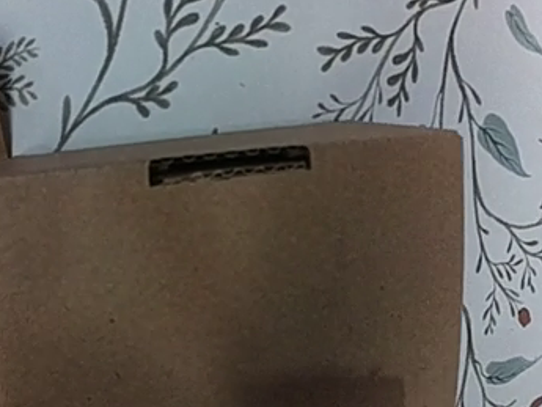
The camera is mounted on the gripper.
By my estimate, the spot at pixel (278, 79) is 0.159 m from the camera.
The camera's distance to the box located at (203, 311) comes out to 0.100 m.
The distance from the camera to the spot at pixel (390, 95) is 0.171 m.
The estimated depth of the spot at pixel (18, 374) from the camera is 0.093 m.
The distance between the lens and the spot at pixel (181, 318) is 0.099 m.
The 3D distance between the spot at pixel (420, 392) and the box located at (203, 311) comes to 0.055 m.
Measured from the camera, the spot at pixel (110, 106) is 0.146 m away.
Measured from the camera, the spot at pixel (420, 392) is 0.116 m away.
